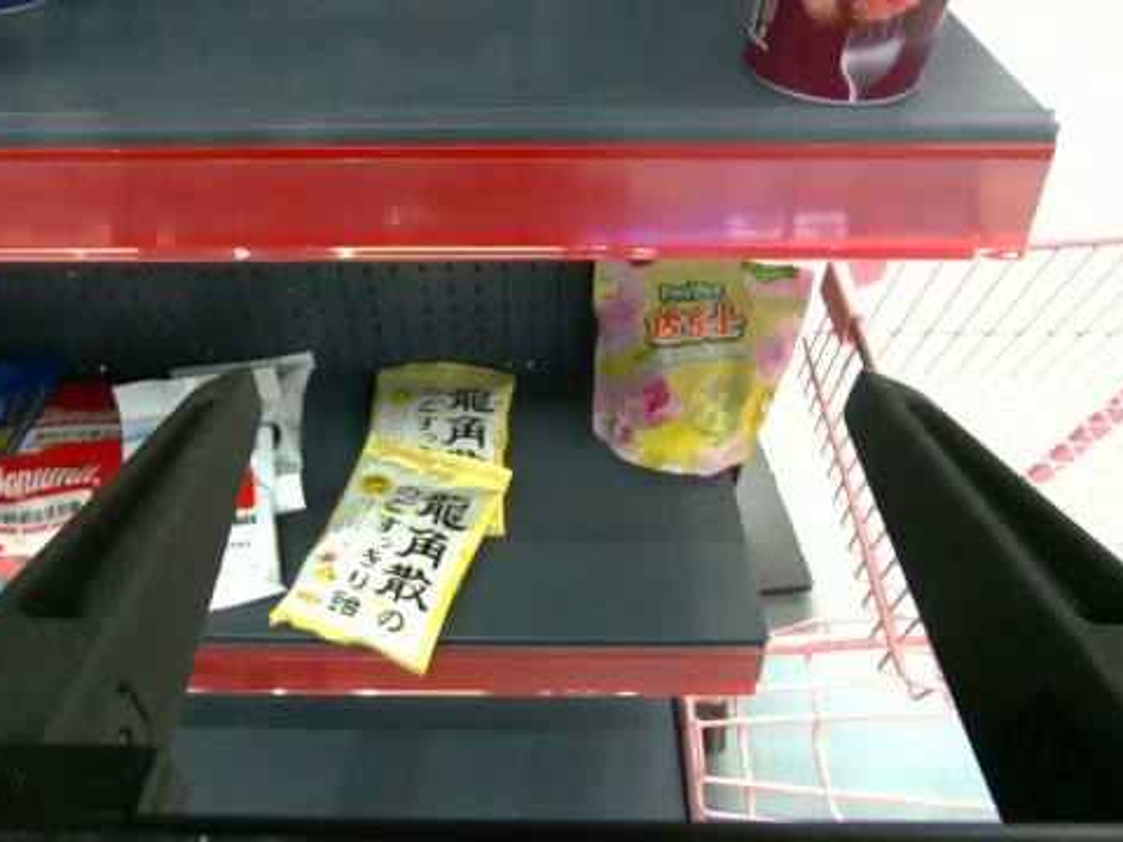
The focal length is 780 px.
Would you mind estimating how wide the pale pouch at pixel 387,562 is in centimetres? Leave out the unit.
11.9

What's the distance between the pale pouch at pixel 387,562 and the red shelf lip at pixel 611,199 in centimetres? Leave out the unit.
40.1

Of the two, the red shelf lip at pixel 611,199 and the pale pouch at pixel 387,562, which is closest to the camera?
red shelf lip

